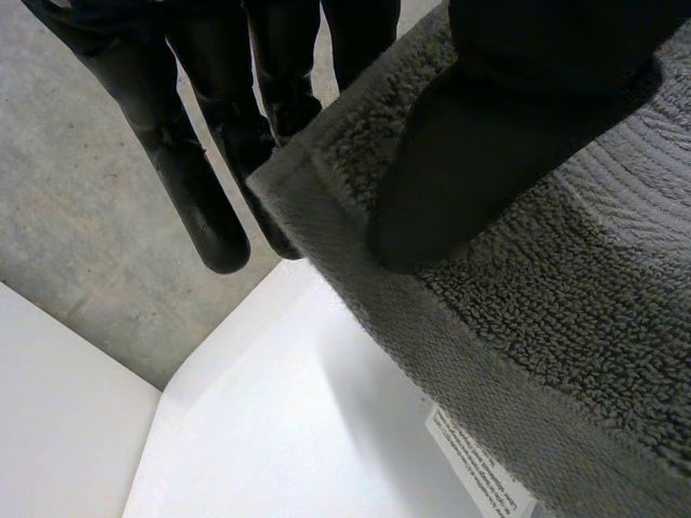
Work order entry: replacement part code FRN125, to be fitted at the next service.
Work out how far the surface at (309, 336) is from the surface at (82, 399). Report lengths in m. A rough figure will do. 0.26
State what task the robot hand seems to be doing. Handling a towel
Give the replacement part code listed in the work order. FRN125
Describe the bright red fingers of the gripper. The gripper's fingers are black, not red.
What's the depth to the surface at (97, 176)? Report lengths in m. A rough figure will do. 0.46
Say whether the white care label at (475, 475) is located less than 0.2 m from the camera that shot this. (Y/N) Y
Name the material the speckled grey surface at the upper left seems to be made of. Concrete
Tell me the distance between the white care label at (475, 475) and the surface at (45, 87). Report lengths in m. A rough figure will do. 0.52
